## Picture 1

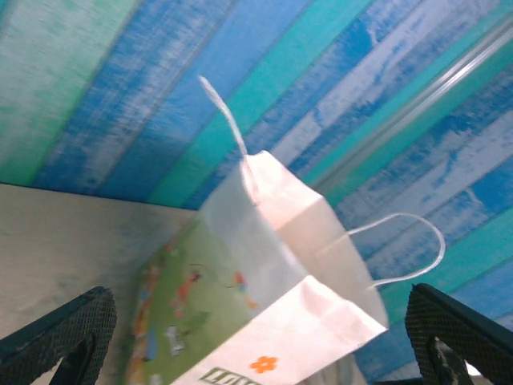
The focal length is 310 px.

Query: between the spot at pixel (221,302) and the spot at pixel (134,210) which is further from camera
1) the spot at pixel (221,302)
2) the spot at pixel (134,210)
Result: 2) the spot at pixel (134,210)
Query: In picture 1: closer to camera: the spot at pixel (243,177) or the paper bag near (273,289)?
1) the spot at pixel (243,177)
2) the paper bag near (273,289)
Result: 2) the paper bag near (273,289)
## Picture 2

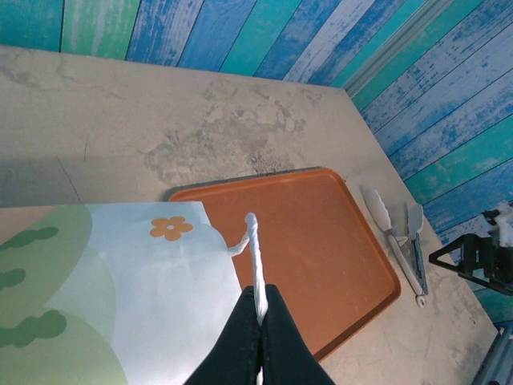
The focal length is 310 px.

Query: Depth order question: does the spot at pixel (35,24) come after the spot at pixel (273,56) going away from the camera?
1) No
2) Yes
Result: 1) No
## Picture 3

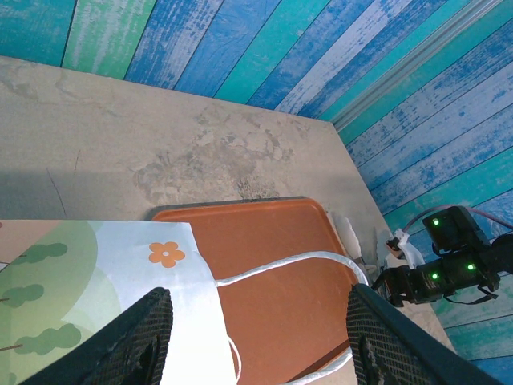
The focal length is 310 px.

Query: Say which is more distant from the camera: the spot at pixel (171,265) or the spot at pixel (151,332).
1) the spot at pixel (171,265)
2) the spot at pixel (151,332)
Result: 1) the spot at pixel (171,265)
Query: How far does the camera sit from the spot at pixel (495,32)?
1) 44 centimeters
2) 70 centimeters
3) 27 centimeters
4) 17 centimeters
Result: 2) 70 centimeters
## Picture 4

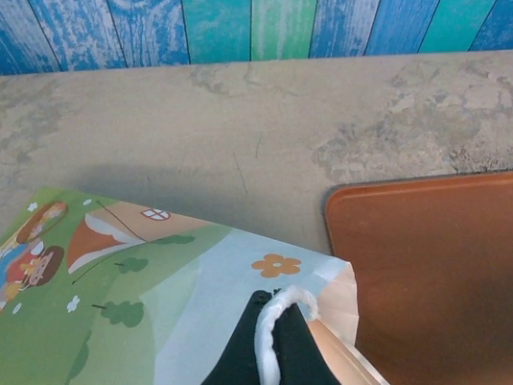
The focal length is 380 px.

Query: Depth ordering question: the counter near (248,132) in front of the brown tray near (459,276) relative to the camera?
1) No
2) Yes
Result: 1) No
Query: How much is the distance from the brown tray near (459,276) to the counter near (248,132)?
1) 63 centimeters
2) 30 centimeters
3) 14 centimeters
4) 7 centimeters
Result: 2) 30 centimeters
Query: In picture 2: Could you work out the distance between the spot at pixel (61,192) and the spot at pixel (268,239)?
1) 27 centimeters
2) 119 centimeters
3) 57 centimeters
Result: 1) 27 centimeters
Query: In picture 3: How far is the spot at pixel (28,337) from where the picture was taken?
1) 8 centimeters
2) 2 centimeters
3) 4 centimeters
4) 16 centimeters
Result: 4) 16 centimeters
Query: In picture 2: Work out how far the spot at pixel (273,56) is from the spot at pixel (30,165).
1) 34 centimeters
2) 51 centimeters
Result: 2) 51 centimeters
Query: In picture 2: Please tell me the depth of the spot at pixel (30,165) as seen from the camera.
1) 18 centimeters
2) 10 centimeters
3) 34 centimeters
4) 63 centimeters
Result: 3) 34 centimeters
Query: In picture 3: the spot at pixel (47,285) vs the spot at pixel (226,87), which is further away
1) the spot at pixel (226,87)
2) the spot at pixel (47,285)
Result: 1) the spot at pixel (226,87)
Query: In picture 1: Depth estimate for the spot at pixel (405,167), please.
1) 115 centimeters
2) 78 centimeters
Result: 2) 78 centimeters
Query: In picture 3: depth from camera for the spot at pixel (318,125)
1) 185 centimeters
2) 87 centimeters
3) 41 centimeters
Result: 2) 87 centimeters
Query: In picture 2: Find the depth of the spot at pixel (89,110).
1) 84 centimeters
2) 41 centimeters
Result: 2) 41 centimeters
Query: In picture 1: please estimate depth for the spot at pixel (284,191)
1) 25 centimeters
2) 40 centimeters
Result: 2) 40 centimeters
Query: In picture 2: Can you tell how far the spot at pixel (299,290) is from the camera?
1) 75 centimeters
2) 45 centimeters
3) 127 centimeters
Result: 2) 45 centimeters
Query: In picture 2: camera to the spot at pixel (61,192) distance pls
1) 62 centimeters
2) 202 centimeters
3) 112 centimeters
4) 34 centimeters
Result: 4) 34 centimeters
